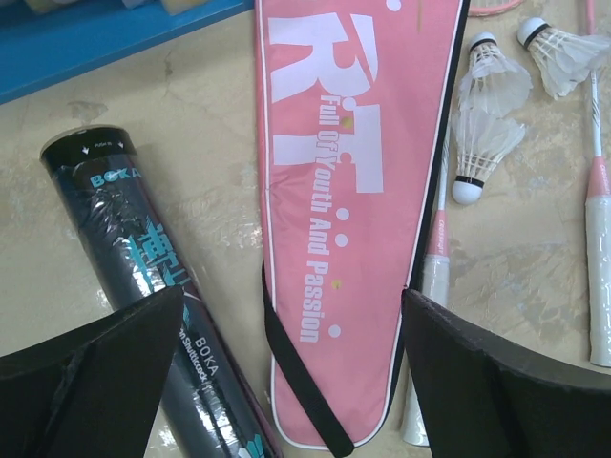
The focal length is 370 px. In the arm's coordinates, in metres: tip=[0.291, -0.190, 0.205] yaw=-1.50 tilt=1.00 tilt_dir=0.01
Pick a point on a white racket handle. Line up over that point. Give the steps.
White racket handle: at (597, 239)
Spot straight below the gripper: (280, 291)
Error right in the image ≈ 0.311 m
Error up in the image ≈ 0.051 m
Image right, in the arm's axes = (cos(yaw), sin(yaw)) = (cos(-1.50), sin(-1.50)) = (0.071, -0.997)
Image up, in the arm's axes = (-sin(yaw), cos(yaw)) = (0.997, 0.071)
Move = error right × image right + error up × image up = 0.311 × (0.071, -0.997) + 0.051 × (0.997, 0.071) = (0.073, -0.306) m
New position = tip + move = (0.291, -0.190) + (0.073, -0.306) = (0.364, -0.496) m
Length of the move = √(0.073² + (-0.306)²) = 0.315 m
Already lined up (within 0.02 m)? 0.315 ≥ 0.02, so no
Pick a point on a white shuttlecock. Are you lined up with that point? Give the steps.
White shuttlecock: at (497, 85)
Spot straight below the gripper: (280, 291)
Error right in the image ≈ 0.203 m
Error up in the image ≈ 0.195 m
Image right, in the arm's axes = (cos(yaw), sin(yaw)) = (cos(-1.50), sin(-1.50)) = (0.071, -0.997)
Image up, in the arm's axes = (-sin(yaw), cos(yaw)) = (0.997, 0.071)
Move = error right × image right + error up × image up = 0.203 × (0.071, -0.997) + 0.195 × (0.997, 0.071) = (0.209, -0.189) m
New position = tip + move = (0.291, -0.190) + (0.209, -0.189) = (0.500, -0.379) m
Length of the move = √(0.209² + (-0.189)²) = 0.282 m
Lined up (within 0.02 m)? 0.282 ≥ 0.02, so no
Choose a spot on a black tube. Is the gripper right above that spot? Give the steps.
Black tube: at (217, 420)
Spot straight below the gripper: (280, 291)
Error right in the image ≈ -0.043 m
Error up in the image ≈ -0.088 m
Image right, in the arm's axes = (cos(yaw), sin(yaw)) = (cos(-1.50), sin(-1.50)) = (0.071, -0.997)
Image up, in the arm's axes = (-sin(yaw), cos(yaw)) = (0.997, 0.071)
Move = error right × image right + error up × image up = -0.043 × (0.071, -0.997) + (-0.088) × (0.997, 0.071) = (-0.091, 0.037) m
New position = tip + move = (0.291, -0.190) + (-0.091, 0.037) = (0.200, -0.153) m
Length of the move = √((-0.091)² + 0.037²) = 0.098 m
Lined up (within 0.02 m)? 0.098 ≥ 0.02, so no
